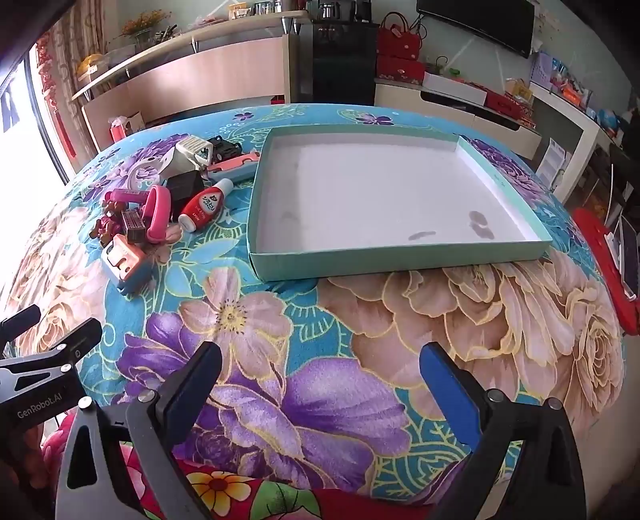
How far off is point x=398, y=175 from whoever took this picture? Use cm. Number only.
26.0
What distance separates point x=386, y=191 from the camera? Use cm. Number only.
24.1
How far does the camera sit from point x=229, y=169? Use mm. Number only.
250
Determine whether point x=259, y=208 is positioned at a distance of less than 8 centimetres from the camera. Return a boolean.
False
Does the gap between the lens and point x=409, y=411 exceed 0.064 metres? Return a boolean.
True
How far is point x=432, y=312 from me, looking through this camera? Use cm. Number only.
16.1
